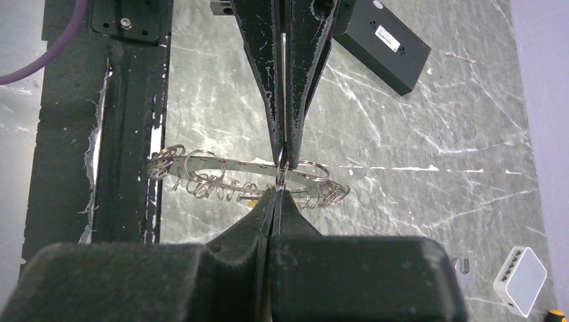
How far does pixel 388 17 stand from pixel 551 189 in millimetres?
489

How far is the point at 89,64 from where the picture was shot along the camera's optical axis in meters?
0.322

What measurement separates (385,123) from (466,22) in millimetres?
325

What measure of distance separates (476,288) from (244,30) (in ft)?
1.852

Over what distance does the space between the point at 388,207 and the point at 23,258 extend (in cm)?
43.9

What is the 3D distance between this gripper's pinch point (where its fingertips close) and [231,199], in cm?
21.7

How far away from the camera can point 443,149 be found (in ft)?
1.660

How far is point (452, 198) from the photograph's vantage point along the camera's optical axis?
49.6 cm

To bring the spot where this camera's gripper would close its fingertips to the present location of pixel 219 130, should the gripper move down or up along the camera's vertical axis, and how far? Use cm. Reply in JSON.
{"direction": "up", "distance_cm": 5.6}

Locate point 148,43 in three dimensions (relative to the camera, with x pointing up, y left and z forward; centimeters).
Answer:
(14.0, 17.1, 35.0)

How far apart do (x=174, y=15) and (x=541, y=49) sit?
72.3 cm

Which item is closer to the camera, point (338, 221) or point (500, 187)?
point (338, 221)

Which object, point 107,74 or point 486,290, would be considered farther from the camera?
point 486,290

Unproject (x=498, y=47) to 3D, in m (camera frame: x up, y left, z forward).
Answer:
(0.238, -0.446, 0.614)

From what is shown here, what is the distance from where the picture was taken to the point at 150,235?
0.321 metres

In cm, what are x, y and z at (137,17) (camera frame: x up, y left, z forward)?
(17.1, 18.2, 34.6)

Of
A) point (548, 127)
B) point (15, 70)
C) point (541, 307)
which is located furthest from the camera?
point (548, 127)

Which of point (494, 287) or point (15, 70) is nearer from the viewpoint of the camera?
point (15, 70)

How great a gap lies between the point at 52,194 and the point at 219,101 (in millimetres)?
203

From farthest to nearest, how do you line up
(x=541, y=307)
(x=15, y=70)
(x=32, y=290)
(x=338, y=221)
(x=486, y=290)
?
(x=541, y=307), (x=486, y=290), (x=338, y=221), (x=15, y=70), (x=32, y=290)

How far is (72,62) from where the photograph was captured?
1.037ft

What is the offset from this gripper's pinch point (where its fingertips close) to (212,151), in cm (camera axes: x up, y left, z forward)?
(2.9, 9.0, 21.2)

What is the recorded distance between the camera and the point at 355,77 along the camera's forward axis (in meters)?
0.460

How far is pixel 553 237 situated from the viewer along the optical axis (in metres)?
0.572

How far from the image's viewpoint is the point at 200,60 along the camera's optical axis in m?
0.374

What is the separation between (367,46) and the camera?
0.448m

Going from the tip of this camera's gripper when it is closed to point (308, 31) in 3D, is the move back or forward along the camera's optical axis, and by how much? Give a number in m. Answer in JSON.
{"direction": "back", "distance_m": 0.035}
